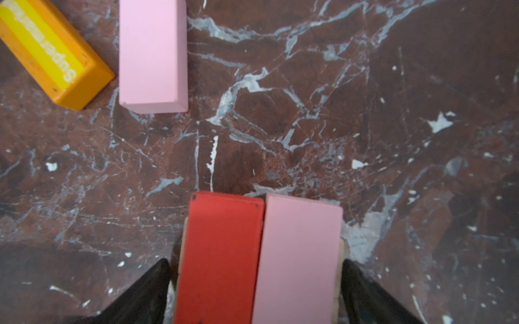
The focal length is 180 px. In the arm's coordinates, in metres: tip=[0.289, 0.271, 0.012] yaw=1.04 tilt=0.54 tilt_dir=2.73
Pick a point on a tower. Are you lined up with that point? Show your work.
Tower: pixel (224, 252)
Spot straight below the gripper: (251, 267)
Error right in the image ~ -0.008 m
Error up in the image ~ 0.016 m
Image right, in the arm's axes = (cos(yaw), sin(yaw)) = (cos(1.04), sin(1.04)) = (0.506, 0.862)
Image up, in the arm's axes = (-sin(yaw), cos(yaw)) = (-0.862, 0.506)
Move = error right * image right + error up * image up = -0.008 * (0.506, 0.862) + 0.016 * (-0.862, 0.506) = (-0.018, 0.001) m
Target = tip + move = (0.289, 0.271) + (-0.018, 0.001) = (0.271, 0.272) m
Length of the move = sqrt((-0.018)**2 + 0.001**2) = 0.018 m
Lined up (within 0.02 m)? 0.018 < 0.02, so yes
